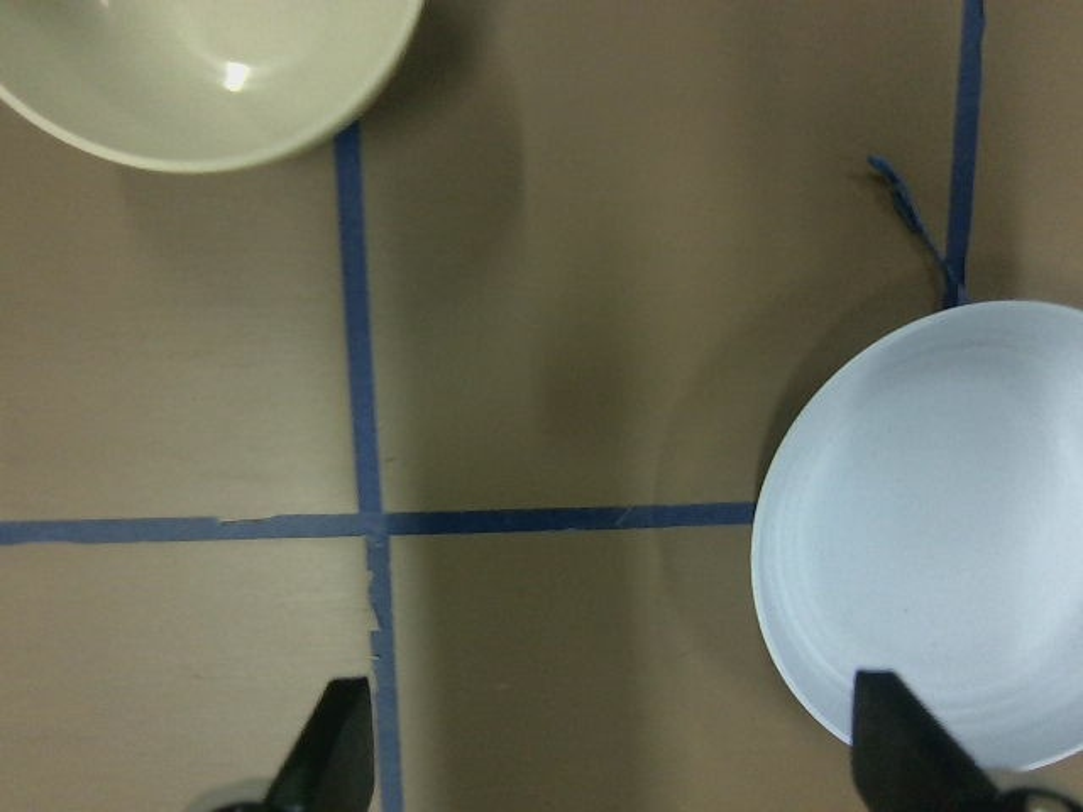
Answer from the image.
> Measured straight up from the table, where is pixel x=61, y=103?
Approx. 6.0 cm.
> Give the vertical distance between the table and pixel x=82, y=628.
Approx. 0.0 cm.
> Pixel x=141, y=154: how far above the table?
Approx. 6.8 cm.
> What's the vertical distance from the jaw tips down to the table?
Approx. 16.9 cm.
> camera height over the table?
Approx. 31.7 cm.
